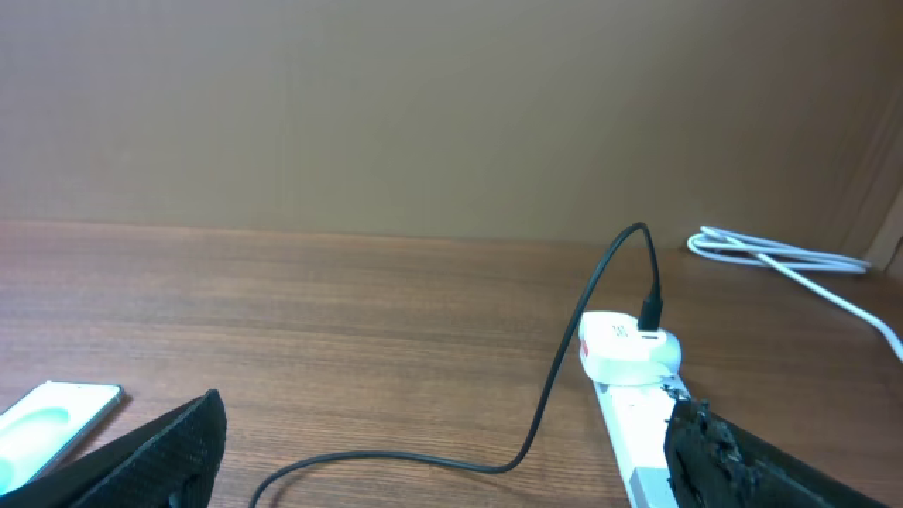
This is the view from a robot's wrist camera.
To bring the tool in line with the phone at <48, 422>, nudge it left.
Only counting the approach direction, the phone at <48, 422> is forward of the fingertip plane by 165 mm.
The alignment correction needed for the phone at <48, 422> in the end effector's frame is 279 mm left and 168 mm down.
